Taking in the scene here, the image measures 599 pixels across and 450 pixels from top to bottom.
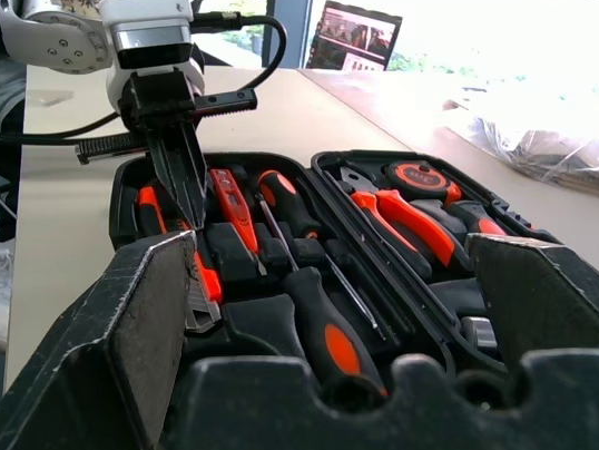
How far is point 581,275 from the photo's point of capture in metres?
0.068

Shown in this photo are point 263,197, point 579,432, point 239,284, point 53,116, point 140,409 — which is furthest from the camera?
point 53,116

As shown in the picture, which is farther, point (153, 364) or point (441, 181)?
point (441, 181)

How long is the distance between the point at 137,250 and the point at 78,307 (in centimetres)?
1.7

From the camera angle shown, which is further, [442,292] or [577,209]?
[577,209]

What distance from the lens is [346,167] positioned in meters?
0.373

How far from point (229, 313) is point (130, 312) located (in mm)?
144

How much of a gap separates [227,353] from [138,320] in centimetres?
13.4

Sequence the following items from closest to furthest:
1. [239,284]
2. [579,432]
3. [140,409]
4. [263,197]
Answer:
[579,432] < [140,409] < [239,284] < [263,197]

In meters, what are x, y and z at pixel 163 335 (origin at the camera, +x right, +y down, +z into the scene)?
(-0.024, 0.019, 0.076)

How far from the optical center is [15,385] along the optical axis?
0.184 feet

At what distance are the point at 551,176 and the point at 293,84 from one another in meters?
0.397

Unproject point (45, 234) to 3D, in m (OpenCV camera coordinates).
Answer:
(-0.160, 0.006, 0.275)

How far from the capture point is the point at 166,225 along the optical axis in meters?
0.257

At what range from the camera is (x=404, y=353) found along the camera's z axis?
213 mm

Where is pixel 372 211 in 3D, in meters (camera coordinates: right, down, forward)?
(0.050, -0.010, 0.304)

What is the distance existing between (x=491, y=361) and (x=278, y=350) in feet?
0.323

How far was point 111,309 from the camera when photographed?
2.46 inches

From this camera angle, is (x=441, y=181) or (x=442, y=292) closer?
(x=442, y=292)

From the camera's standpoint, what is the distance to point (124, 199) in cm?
26.4

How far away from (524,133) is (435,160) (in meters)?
0.183

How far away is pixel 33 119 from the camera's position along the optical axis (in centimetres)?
40.9

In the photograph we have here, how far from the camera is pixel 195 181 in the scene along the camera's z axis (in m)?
0.266
